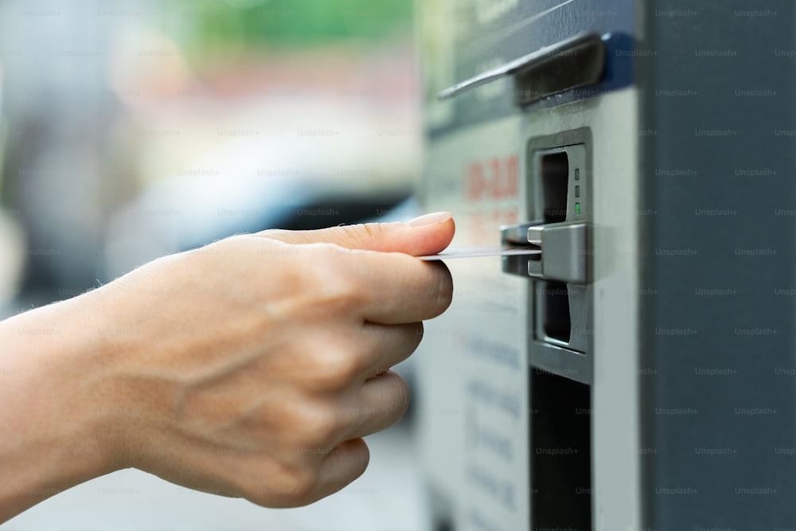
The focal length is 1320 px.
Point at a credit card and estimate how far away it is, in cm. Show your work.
Position in the image: (480, 251)
Edges: (418, 256), (540, 250)
Apparent size = sqrt((540 - 418)^2 + (256 - 250)^2) = 122 px
Physical size ≈ 3.8 cm
Depth = focal length * physical size / apparent size = 1320 * 3.8 / 122 = 41.1 cm
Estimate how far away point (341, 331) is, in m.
0.411
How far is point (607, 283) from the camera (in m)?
0.391
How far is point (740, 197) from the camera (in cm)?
37.5
